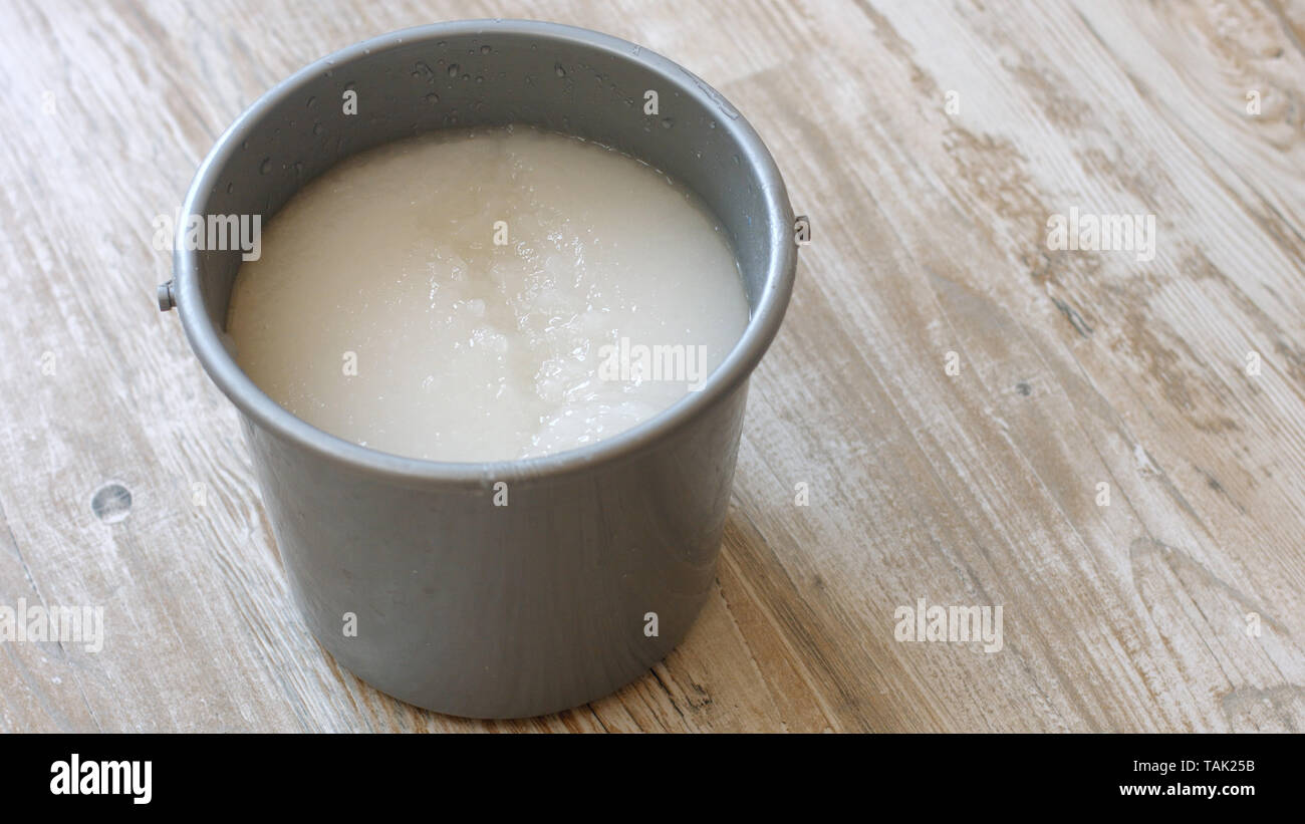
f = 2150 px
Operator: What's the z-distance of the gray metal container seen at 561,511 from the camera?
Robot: 59.1 cm
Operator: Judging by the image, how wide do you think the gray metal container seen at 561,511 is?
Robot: 20.5 cm
